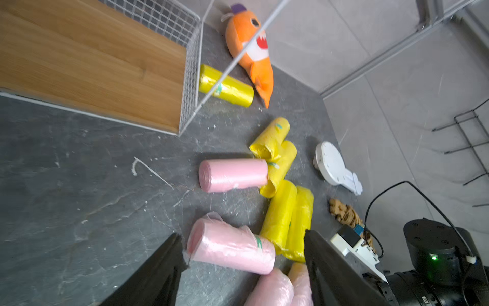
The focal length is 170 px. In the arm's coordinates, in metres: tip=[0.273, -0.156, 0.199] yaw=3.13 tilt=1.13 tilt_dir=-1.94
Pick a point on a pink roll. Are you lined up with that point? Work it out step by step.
Pink roll: pixel (232, 247)
Going straight down, the gripper lands at: (158, 250)
Offset right in the picture ≈ 0.087 m
Offset up in the picture ≈ 0.004 m
Picture right, in the arm's axes = (cos(yaw), sin(yaw)) = (cos(3.13), sin(3.13)) = (-1.000, 0.012)
Picture up, in the arm's axes = (-sin(yaw), cos(yaw)) = (-0.012, -1.000)
Move = offset right × picture right + offset up × picture up = 0.087 × (-1.000, 0.012) + 0.004 × (-0.012, -1.000) = (-0.087, -0.003) m
Goal = tip + move = (0.273, -0.156) + (-0.087, -0.003) = (0.186, -0.159) m
Distance to move = √((-0.087)² + (-0.003)²) = 0.087 m
Lined up (within 0.02 m)? 0.087 ≥ 0.02, so no
